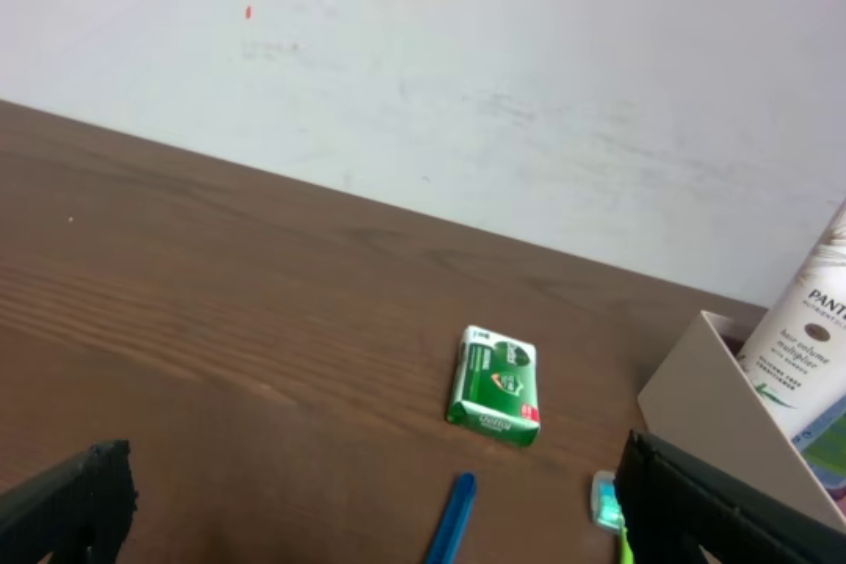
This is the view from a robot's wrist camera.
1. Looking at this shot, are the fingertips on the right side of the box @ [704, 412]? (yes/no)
no
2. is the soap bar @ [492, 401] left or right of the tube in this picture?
left
